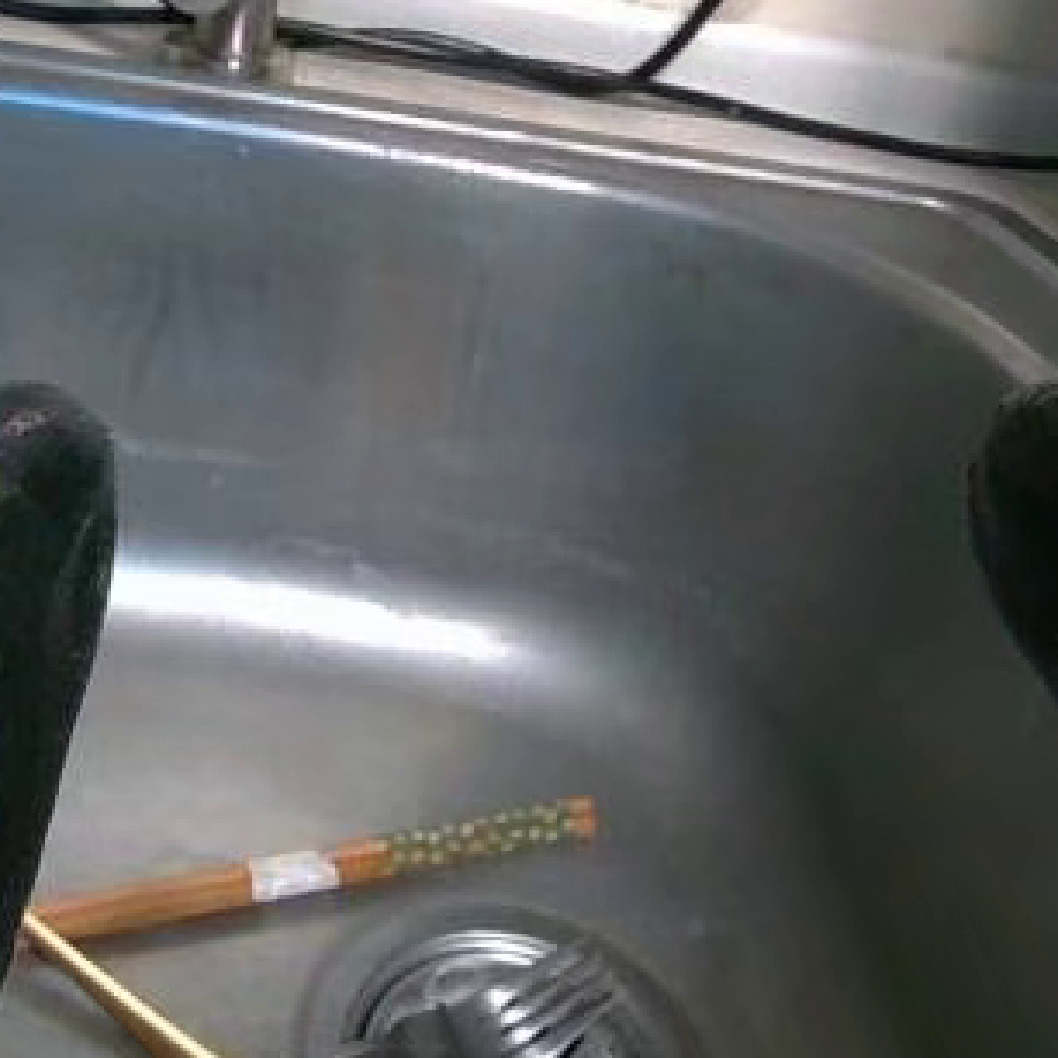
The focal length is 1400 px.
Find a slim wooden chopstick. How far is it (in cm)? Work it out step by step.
Pixel: (243, 886)
Opposite edges: (45, 922), (595, 818)
Apparent size = sqrt((595 - 45)^2 + (922 - 818)^2) = 560 px
True size: about 15.5 cm
Depth = focal length * true size / apparent size = 1400 * 15.5 / 560 = 38.8 cm
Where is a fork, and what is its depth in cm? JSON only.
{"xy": [527, 1018], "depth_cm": 35.3}
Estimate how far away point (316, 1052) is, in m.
0.333
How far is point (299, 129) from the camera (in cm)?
38.8
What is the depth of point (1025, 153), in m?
0.532
